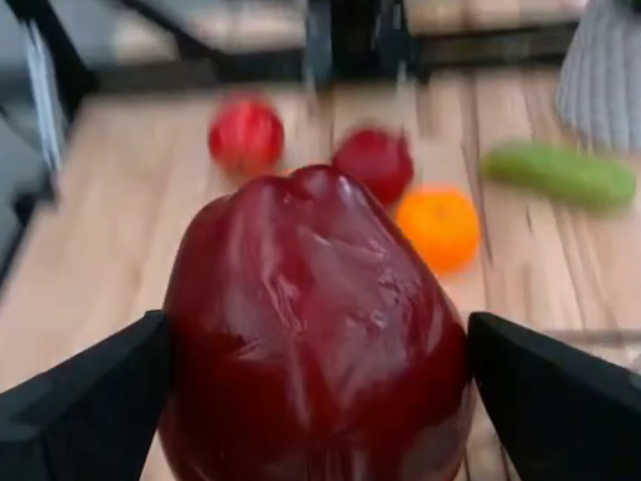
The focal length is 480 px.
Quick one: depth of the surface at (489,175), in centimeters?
About 48.4 centimeters

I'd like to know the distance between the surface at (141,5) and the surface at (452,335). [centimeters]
About 54.3 centimeters

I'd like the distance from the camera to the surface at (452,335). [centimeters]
About 10.2 centimeters

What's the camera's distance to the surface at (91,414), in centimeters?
About 6.7 centimeters

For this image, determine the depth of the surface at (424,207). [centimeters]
About 40.0 centimeters

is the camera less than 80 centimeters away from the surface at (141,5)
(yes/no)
Yes

